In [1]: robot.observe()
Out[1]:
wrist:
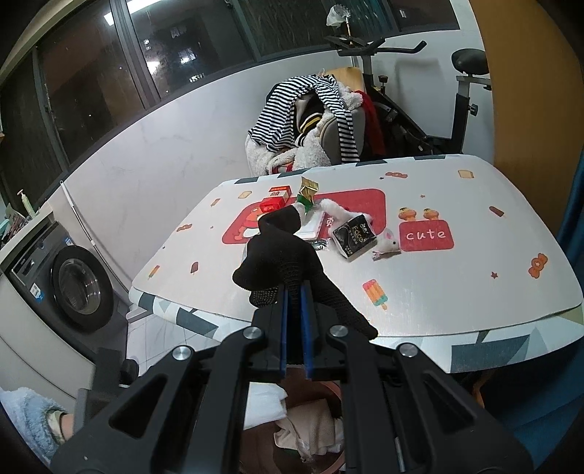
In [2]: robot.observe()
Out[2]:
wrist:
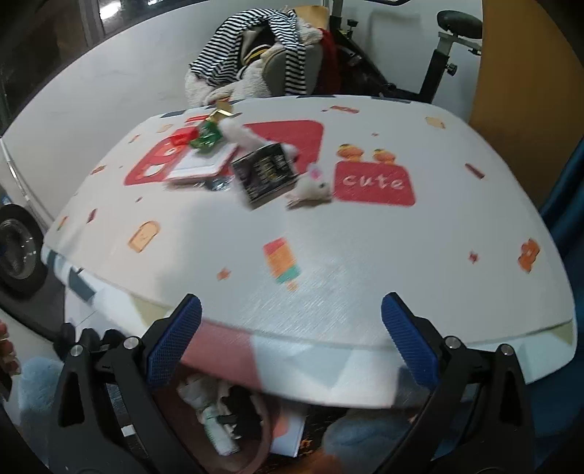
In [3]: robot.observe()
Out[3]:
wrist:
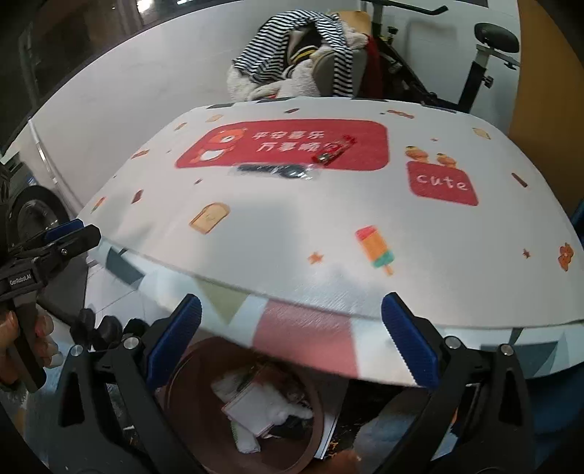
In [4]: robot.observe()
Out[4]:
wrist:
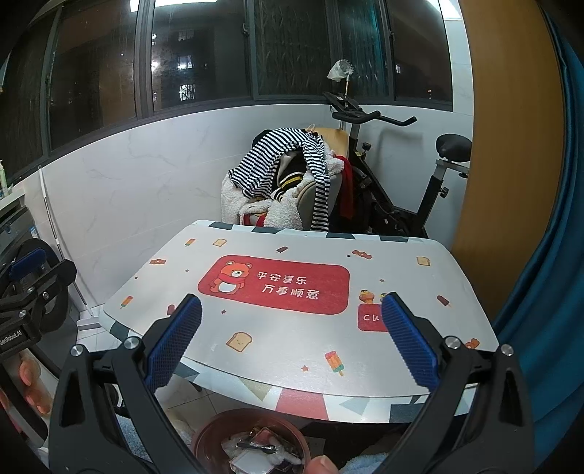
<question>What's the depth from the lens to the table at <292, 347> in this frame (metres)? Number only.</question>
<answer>0.381</answer>
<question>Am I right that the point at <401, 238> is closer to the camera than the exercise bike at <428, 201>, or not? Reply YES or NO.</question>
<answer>YES</answer>
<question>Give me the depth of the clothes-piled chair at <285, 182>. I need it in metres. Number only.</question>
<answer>0.982</answer>
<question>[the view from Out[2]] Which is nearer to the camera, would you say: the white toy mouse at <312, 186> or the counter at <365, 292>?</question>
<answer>counter</answer>
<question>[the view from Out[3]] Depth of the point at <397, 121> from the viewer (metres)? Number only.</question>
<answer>0.356</answer>
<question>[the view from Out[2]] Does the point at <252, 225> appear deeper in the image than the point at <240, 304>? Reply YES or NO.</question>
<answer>YES</answer>
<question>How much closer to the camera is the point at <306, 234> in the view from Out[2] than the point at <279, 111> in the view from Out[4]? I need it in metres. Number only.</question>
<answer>1.101</answer>
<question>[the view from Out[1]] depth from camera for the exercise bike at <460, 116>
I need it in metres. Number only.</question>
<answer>0.663</answer>
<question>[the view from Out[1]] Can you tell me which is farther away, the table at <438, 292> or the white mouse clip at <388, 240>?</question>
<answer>white mouse clip</answer>
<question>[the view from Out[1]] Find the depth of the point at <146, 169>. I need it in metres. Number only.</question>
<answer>1.035</answer>
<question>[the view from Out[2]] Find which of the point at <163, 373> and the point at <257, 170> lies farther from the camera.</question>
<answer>point at <257, 170></answer>
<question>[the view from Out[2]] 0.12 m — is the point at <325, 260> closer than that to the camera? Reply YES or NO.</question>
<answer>NO</answer>
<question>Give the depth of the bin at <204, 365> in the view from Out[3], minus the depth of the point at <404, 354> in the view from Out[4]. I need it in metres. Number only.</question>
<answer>0.248</answer>
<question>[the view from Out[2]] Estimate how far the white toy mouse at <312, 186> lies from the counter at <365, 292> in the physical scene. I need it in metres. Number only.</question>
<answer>0.115</answer>
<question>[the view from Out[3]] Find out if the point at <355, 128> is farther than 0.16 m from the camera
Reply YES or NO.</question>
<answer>YES</answer>
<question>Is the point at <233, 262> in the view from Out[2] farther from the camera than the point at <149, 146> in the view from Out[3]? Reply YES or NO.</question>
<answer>NO</answer>
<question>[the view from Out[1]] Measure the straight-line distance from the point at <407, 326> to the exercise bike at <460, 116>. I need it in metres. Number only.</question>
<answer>0.948</answer>
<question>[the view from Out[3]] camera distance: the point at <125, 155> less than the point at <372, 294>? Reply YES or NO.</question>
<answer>NO</answer>
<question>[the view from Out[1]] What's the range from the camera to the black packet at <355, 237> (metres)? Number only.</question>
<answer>0.351</answer>
